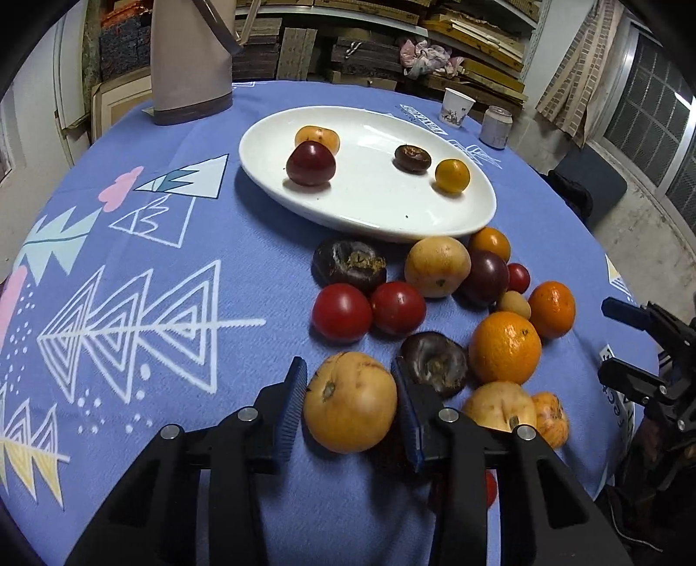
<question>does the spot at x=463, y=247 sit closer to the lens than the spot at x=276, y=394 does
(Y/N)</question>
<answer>N</answer>
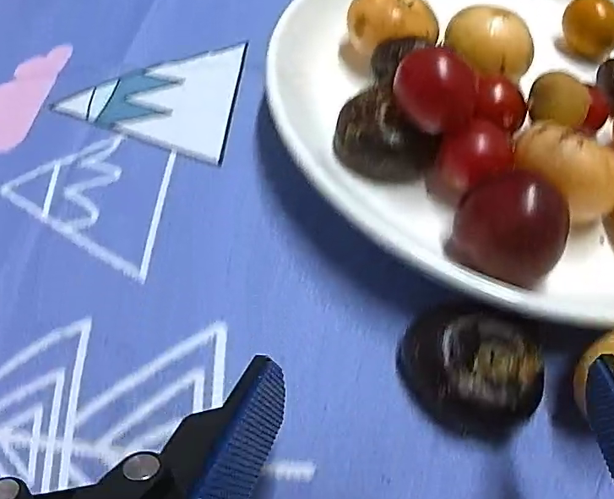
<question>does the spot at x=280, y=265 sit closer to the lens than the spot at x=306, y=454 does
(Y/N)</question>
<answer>N</answer>
